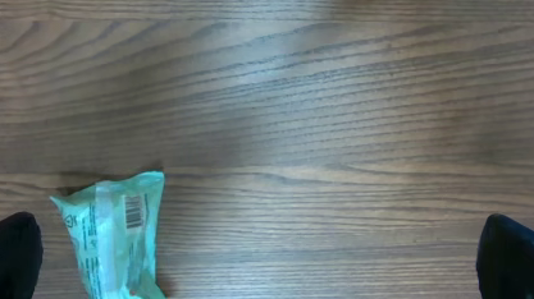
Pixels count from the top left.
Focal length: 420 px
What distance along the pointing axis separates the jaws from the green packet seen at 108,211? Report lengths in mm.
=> 167 mm
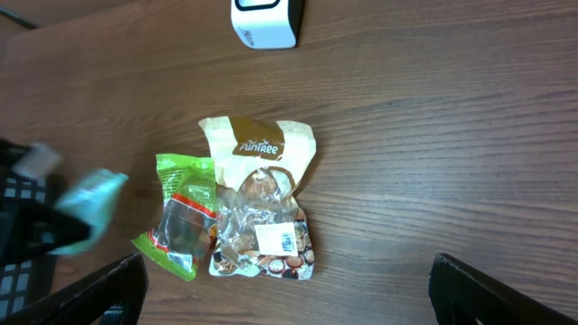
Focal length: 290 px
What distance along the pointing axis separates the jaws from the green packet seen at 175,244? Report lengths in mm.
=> 236 mm
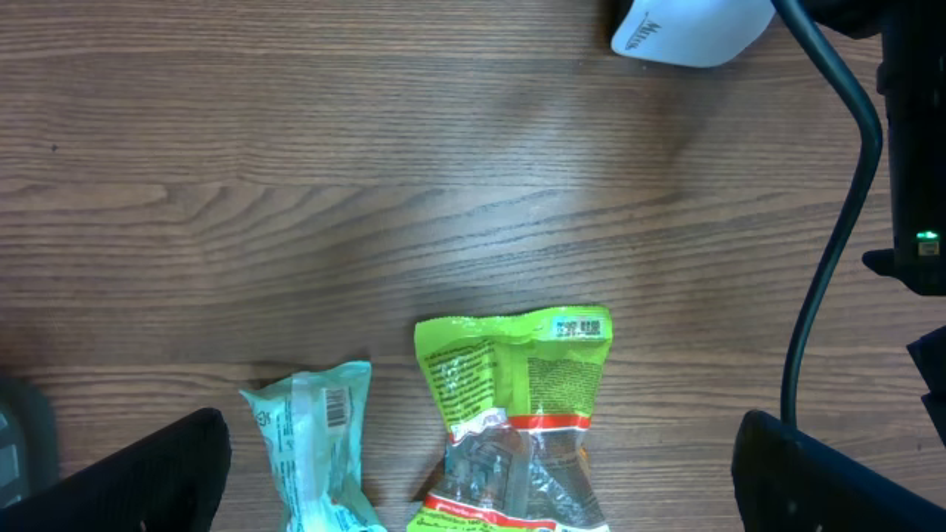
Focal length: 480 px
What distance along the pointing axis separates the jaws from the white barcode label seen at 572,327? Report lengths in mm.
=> 218 mm
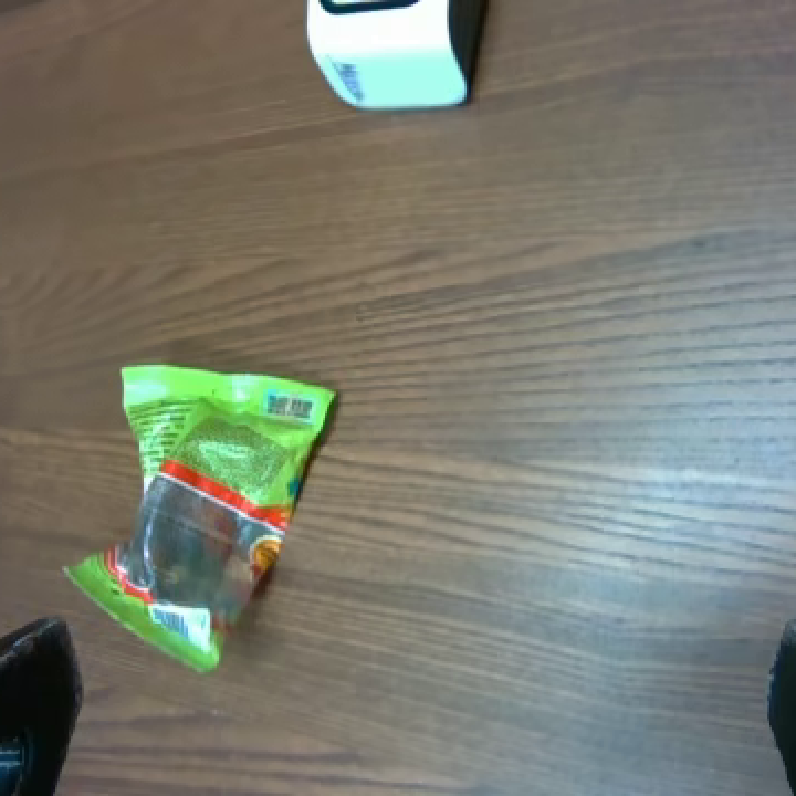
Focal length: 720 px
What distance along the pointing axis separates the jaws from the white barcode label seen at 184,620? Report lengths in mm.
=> 218 mm
